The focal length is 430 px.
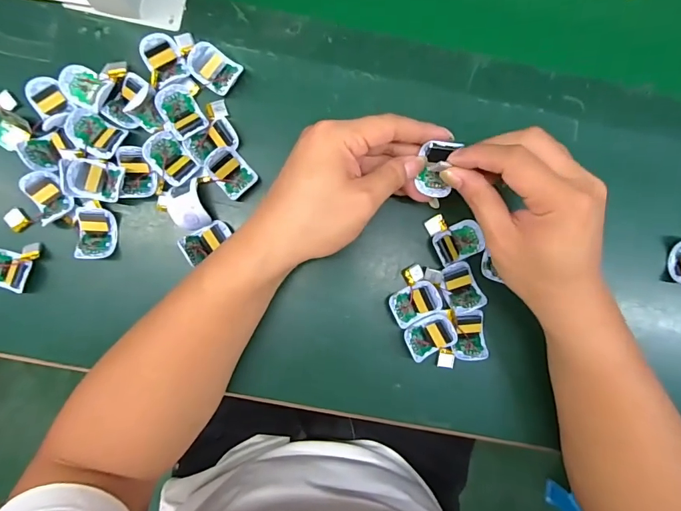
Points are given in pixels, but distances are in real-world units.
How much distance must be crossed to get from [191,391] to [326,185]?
7.01 inches

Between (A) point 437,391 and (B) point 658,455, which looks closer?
(B) point 658,455

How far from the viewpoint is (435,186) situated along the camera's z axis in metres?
0.33

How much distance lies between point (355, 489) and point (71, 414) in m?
0.24

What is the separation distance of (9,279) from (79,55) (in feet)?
0.65

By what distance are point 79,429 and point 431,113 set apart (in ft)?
1.22

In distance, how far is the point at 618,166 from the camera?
15.37 inches

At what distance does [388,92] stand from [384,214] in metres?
0.11

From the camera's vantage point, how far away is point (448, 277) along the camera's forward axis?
370 mm

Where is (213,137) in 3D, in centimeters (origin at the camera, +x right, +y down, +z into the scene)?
(-10.7, -9.9, 35.9)

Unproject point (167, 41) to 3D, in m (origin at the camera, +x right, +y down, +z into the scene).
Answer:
(-0.143, -0.178, 0.354)

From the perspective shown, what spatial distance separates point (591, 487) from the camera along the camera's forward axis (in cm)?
34.3

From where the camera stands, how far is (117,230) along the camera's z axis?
363mm

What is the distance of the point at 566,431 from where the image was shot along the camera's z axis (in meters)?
0.35

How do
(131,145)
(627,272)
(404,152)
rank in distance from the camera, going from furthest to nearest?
(627,272) → (131,145) → (404,152)

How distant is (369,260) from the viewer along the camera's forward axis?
414 millimetres

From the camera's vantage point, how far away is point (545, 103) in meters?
0.38

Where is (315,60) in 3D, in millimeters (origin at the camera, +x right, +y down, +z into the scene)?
(-21, -169, 369)

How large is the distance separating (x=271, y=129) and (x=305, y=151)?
11.0 centimetres

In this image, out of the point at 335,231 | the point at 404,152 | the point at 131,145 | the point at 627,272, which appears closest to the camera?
the point at 335,231

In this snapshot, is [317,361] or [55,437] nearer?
[55,437]

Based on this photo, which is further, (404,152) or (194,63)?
(194,63)

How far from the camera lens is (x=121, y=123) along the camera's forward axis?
350mm
